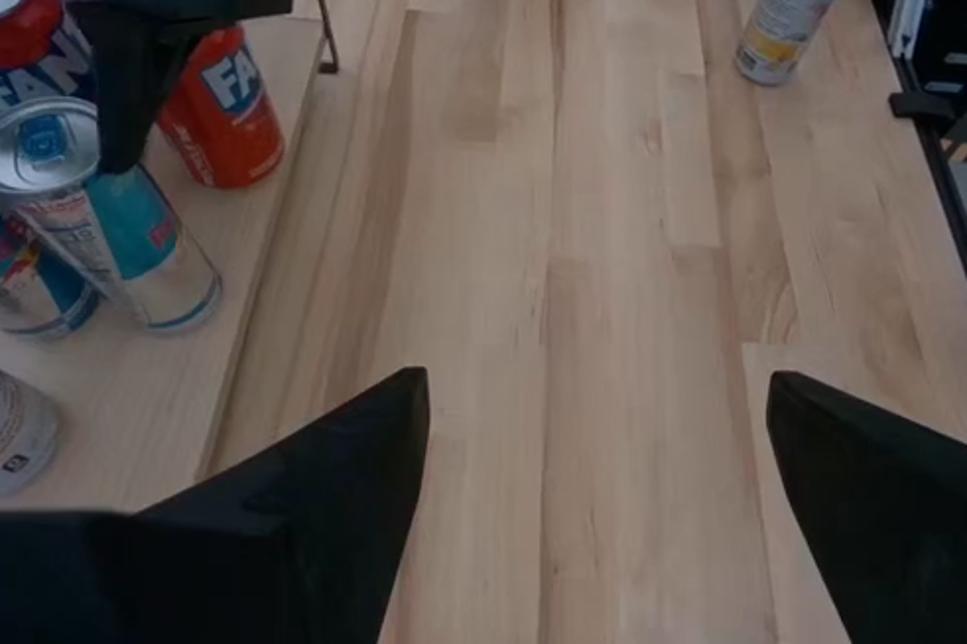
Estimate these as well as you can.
Horizontal side of the silver lid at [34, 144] where the fingertips appear: right
Seen from the camera, the offset of the can at [101, 217] from the silver lid at [34, 144] is 18 mm right, 28 mm down and 14 mm forward.
